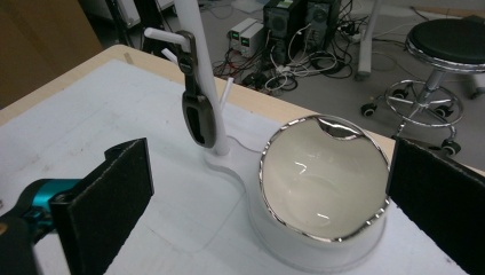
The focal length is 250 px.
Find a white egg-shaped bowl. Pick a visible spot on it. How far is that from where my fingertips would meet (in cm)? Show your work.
Where the fingertips would meet: at (261, 151), depth ~ 11.2 cm
White egg-shaped bowl: at (318, 209), depth ~ 29.6 cm
Forward = object depth - fingertip depth = 29.6 - 11.2 = 18.4 cm
Right of the fingertips ~ 8.2 cm
Down from the fingertips ~ 7.9 cm
Straight-line distance = sqrt(forward**2 + right**2 + down**2) = sqrt(18.4**2 + 8.2**2 + 7.9**2) = 21.6 cm
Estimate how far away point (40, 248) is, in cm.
30.8
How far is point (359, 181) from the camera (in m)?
0.270
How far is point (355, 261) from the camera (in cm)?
25.9
